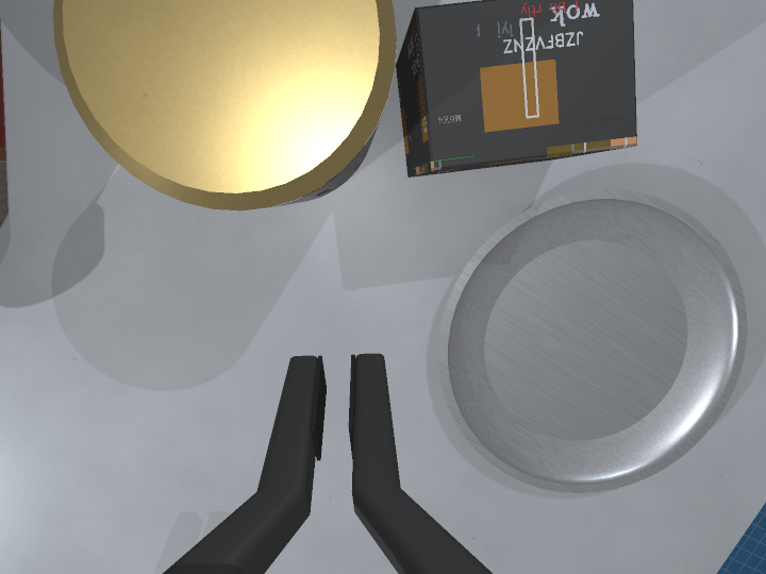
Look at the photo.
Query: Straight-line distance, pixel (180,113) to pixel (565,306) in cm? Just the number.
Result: 18
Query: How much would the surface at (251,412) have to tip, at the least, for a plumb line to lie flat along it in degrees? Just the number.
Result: 90
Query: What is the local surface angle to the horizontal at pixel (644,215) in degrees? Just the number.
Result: 26
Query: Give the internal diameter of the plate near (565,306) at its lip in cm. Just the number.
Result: 13
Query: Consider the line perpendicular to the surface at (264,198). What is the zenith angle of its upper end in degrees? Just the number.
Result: 45
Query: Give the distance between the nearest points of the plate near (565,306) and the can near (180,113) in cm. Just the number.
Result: 6
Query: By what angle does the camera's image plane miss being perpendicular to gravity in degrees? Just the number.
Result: 11
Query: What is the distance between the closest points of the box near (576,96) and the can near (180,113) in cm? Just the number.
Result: 1
